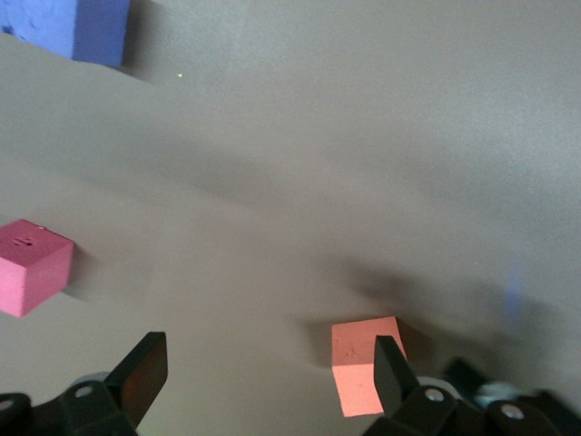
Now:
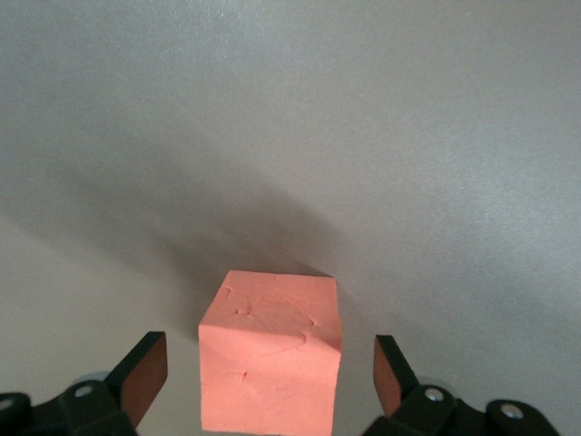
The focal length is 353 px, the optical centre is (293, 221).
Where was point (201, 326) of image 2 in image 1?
[333, 367]
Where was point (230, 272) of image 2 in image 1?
[332, 326]
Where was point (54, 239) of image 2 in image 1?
[228, 328]
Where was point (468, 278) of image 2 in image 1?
[474, 298]
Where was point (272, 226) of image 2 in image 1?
[350, 295]
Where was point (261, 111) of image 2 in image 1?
[328, 239]
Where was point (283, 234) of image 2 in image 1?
[357, 298]
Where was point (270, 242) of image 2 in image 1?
[351, 304]
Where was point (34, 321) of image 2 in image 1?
[225, 373]
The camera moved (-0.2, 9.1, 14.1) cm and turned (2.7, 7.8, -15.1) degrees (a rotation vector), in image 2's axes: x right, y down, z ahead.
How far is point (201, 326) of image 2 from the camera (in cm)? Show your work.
In image 1: (333, 367)
Lens distortion: small
Without the rotation = (333, 367) rotated by (-2.7, -7.8, 15.1) degrees = (243, 386)
Parallax in y = 386 − 326 = 60 px
Pixels from centre = 386 − 221 = 165 px
Depth = (focal length × move down − pixels from centre × move ahead) ÷ parallax = (353 × 9.1 − 165 × 14.1) ÷ 60 = (3212.3 − 2326.5) ÷ 60 = 885.8 ÷ 60 = 14.8 cm
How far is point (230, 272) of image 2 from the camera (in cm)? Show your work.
In image 1: (332, 326)
Lens distortion: small
Without the rotation = (332, 326) rotated by (-2.7, -7.8, 15.1) degrees = (253, 345)
Parallax in y = 345 − 272 = 73 px
Pixels from centre = 345 − 221 = 124 px
Depth = (focal length × move down − pixels from centre × move ahead) ÷ parallax = (353 × 9.1 − 124 × 14.1) ÷ 73 = (3212.3 − 1748.4) ÷ 73 = 1463.9 ÷ 73 = 20.1 cm
